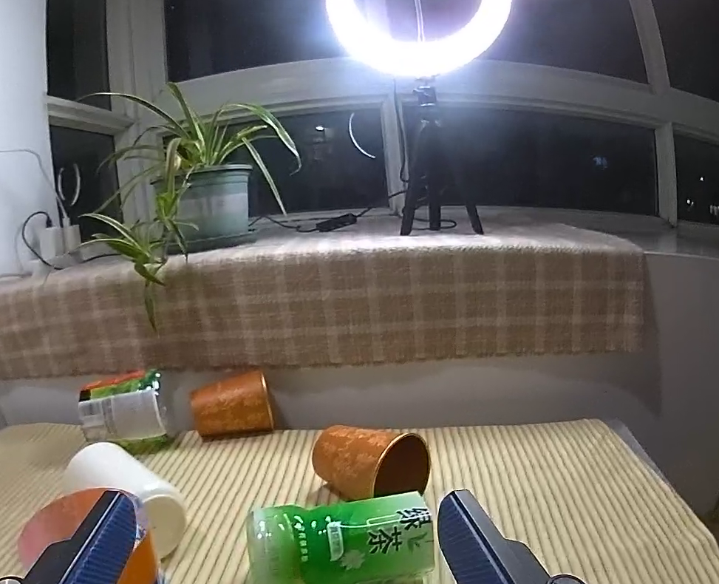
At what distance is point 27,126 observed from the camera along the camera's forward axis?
654 millimetres

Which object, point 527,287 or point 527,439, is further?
point 527,287

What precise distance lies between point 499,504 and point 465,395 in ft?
0.585

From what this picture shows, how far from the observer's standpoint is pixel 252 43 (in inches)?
44.71

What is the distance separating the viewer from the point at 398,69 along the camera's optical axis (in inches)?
21.60

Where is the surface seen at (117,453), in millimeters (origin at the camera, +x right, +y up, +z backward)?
(-192, -125, -308)

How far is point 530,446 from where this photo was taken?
0.424 m

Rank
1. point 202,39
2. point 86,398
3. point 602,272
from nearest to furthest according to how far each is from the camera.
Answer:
1. point 86,398
2. point 602,272
3. point 202,39

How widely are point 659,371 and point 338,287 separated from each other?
438 millimetres

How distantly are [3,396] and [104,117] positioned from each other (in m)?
0.771

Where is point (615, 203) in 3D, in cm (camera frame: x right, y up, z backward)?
(79.1, 30.0, -123.3)

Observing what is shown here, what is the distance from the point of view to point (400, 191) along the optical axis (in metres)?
1.197

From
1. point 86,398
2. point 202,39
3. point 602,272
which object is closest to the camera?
point 86,398

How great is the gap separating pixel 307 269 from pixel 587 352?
1.126 feet

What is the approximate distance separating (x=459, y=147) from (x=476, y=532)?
1234 mm

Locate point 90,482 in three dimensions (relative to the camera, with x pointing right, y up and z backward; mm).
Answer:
(-197, -136, -271)

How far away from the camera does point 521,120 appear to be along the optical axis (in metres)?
1.190

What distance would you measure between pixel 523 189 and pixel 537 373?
2.835 feet

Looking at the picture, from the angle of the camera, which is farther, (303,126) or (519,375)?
(303,126)

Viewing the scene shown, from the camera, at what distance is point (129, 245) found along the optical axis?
16.66 inches

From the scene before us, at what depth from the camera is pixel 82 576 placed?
2.57 inches

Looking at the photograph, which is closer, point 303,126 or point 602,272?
point 602,272

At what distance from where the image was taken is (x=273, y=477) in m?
0.389
